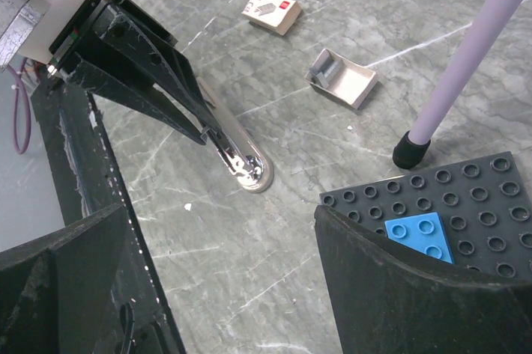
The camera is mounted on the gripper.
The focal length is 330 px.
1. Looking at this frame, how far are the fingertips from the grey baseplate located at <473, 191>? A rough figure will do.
Estimated at 0.18 m.
